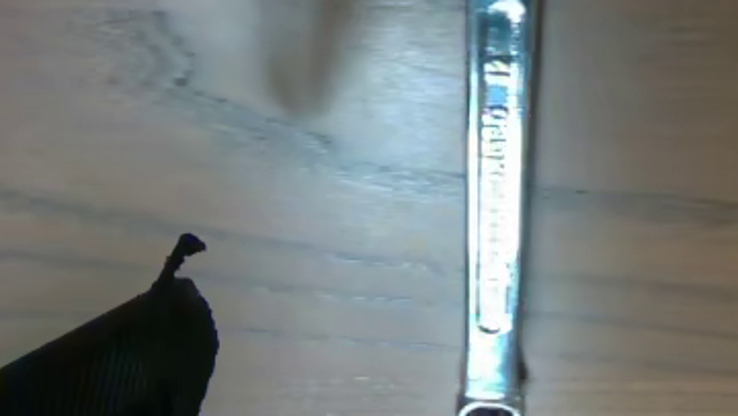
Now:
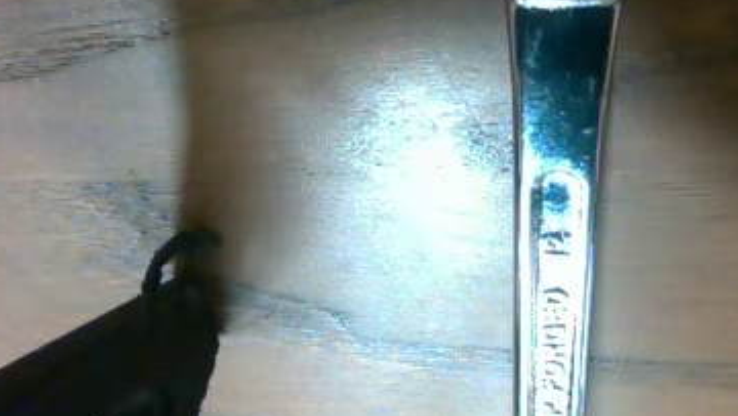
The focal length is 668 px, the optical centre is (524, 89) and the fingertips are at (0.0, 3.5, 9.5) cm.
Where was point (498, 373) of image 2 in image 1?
[456, 197]
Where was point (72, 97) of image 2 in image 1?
out of view
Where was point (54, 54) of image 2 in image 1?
out of view
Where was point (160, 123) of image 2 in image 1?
out of view
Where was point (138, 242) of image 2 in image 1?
[154, 67]
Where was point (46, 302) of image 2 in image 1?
[76, 120]
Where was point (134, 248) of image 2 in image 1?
[151, 73]
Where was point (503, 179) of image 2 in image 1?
[460, 15]
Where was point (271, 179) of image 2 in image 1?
[267, 13]
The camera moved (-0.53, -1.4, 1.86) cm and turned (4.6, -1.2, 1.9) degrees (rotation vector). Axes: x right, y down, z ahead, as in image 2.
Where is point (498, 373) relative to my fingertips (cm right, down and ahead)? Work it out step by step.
Same point in image 1: (456, 197)
Lens distortion: small
Without the rotation = (456, 197) rotated by (-4.6, 1.2, -1.9) degrees = (474, 255)
Disparity in y = 255 - 373 = -118 px
Pixels from centre = 255 - 89 = 166 px
Depth = (focal length * move down - pixels from centre * move ahead) / disparity = (668 * (-1.4) - 166 * 1.86) / (-118) = (-935.2 - 308.76) / (-118) = -1243.96 / (-118) = 10.5 cm
Right of the camera = (x - centre x) * depth / focal length = (498 - 524) * 10.5 / 668 = -0.4 cm
Down from the camera = (y - centre y) * depth / focal length = (373 - 89) * 10.5 / 668 = 4.5 cm
Offset = (right, down, depth) - fingertips = (-0.4, 4.5, 10.5) - (0.0, 3.5, 9.5) = (-0.4, 1.0, 1.0) cm
Would closing now pinch that exact spot? maybe
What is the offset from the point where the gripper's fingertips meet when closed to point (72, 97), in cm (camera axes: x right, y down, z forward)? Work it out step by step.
Same point in image 1: out of view, so can't triangulate
Estimated depth: about 7.9 cm
Right of the camera = (x - centre x) * depth / focal length = (72 - 524) * 7.9 / 668 = -5.3 cm
Down from the camera = (y - centre y) * depth / focal length = (97 - 89) * 7.9 / 668 = 0.1 cm
Offset = (right, down, depth) - fingertips = (-5.3, 0.1, 7.9) - (0.0, 3.5, 9.5) = (-5.3, -3.4, -1.6) cm
Would closing now pinch that exact spot? no
